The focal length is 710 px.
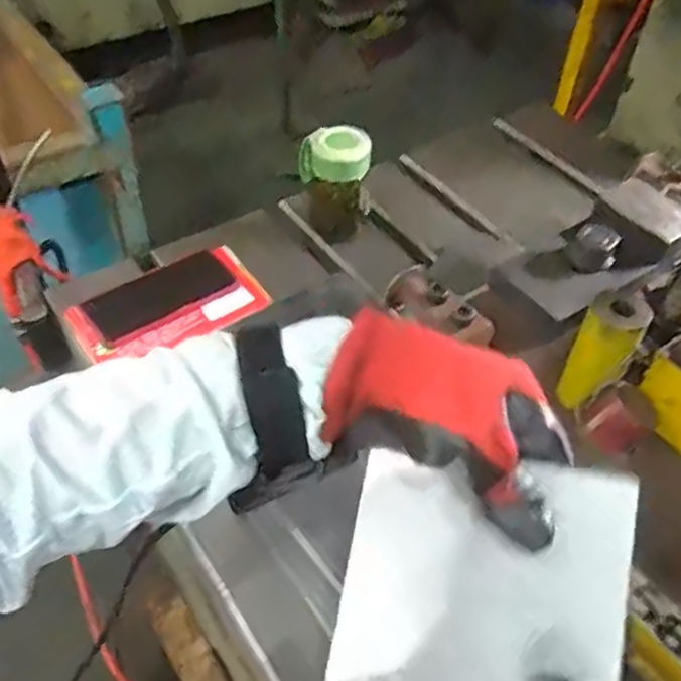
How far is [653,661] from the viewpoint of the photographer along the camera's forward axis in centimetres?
51.2

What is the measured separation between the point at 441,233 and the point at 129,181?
47.9cm

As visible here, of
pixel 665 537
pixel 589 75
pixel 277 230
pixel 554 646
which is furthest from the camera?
pixel 589 75

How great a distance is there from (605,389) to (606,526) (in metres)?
0.230

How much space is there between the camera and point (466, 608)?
0.313m

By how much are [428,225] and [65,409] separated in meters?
0.774

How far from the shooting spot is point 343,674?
31.3 cm

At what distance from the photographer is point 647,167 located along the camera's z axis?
722 mm

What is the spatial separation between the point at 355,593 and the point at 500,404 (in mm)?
109

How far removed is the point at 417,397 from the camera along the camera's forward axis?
30.1 centimetres

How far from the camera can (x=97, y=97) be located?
3.331 feet

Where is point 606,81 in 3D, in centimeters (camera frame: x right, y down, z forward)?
(45.7, -44.5, 121.7)

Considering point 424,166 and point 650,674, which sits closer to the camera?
point 650,674

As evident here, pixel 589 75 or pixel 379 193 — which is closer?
pixel 379 193

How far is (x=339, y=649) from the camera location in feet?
1.042

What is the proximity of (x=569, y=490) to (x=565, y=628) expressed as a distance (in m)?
0.057

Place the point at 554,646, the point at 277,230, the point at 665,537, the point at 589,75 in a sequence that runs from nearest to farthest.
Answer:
the point at 554,646 → the point at 665,537 → the point at 277,230 → the point at 589,75

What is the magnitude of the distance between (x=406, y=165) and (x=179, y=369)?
0.754 meters

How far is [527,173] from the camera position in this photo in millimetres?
1033

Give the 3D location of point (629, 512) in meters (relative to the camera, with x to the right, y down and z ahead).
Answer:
(0.124, 0.074, 0.305)

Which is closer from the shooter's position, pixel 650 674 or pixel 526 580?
pixel 526 580

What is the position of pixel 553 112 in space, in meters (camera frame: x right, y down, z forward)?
(0.377, -0.403, 1.253)

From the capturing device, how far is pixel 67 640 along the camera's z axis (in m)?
1.481
